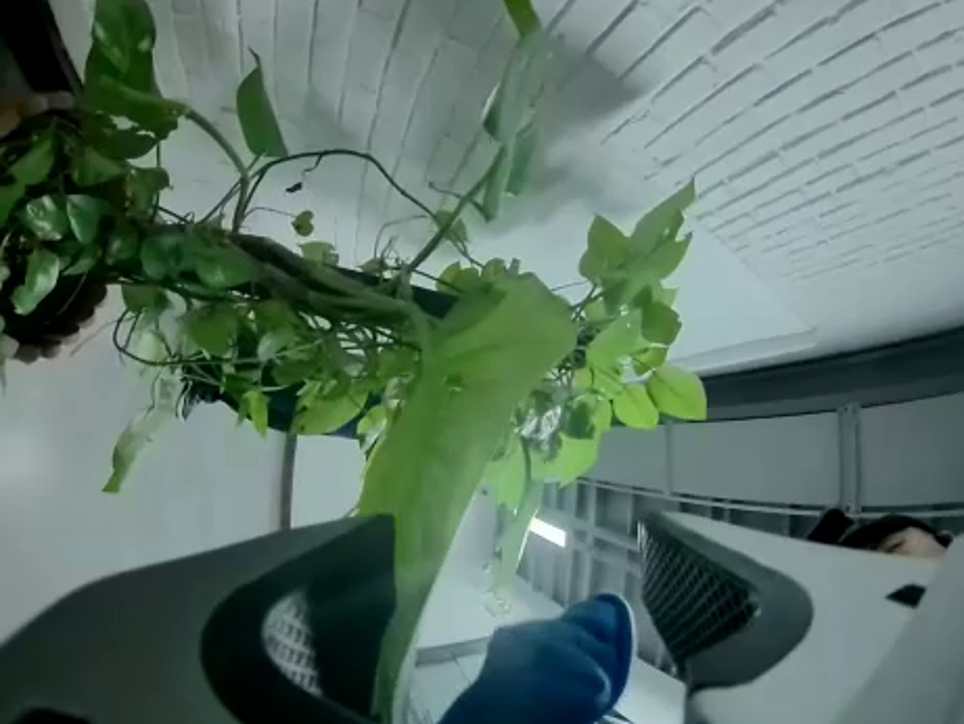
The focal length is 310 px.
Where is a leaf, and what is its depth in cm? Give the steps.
Position in the image: (678, 390)
Endpoints: (649, 392), (703, 392)
Span in the image = 703 - 649 = 54 px
Real span ≈ 12.2 cm
Depth = focal length · real span / span in the image = 310 · 12.2 / 54 = 70.0 cm
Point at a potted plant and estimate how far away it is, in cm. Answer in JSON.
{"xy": [366, 350], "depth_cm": 46.6}
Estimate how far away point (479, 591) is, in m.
3.24
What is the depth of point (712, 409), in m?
2.34
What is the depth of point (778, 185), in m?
0.53
